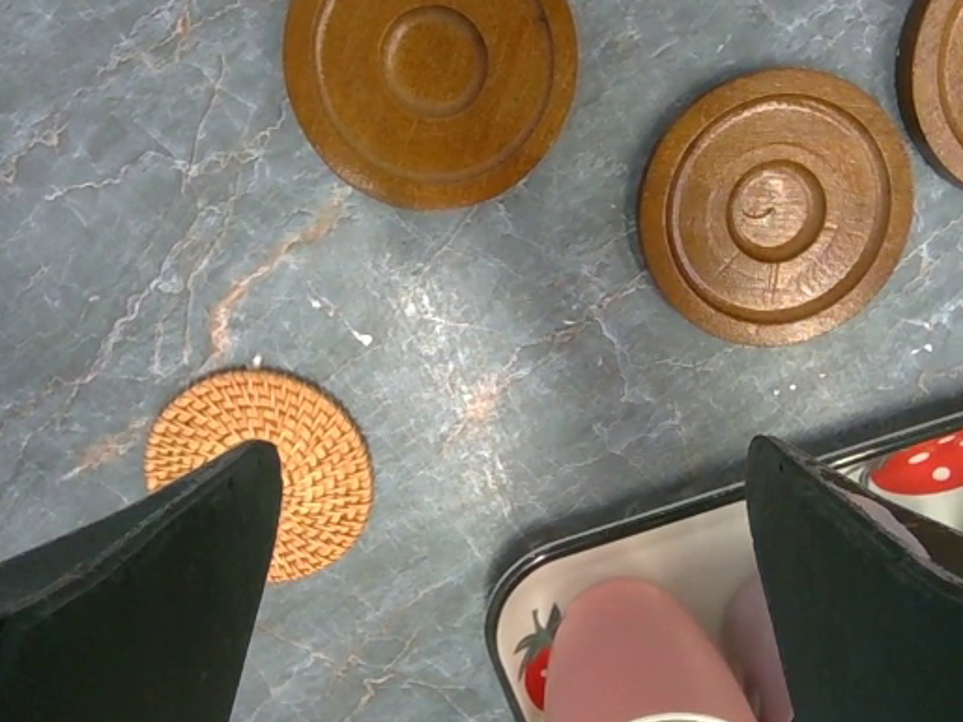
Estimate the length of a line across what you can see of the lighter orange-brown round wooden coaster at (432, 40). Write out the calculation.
Actual span ≈ 10.8 cm
Edges: (285, 55), (576, 55)
Apparent span = 576 - 285 = 291 px
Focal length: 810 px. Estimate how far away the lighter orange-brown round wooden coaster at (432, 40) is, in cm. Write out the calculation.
Depth = focal length × actual span / apparent span = 810 × 10.8 / 291 = 30.1 cm
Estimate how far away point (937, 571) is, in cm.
8.5
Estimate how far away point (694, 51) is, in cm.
31.1
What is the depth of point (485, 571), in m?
0.371
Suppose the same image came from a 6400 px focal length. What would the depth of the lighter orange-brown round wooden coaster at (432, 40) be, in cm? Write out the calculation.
Depth = focal length × actual span / apparent span = 6400 × 10.8 / 291 = 237.5 cm
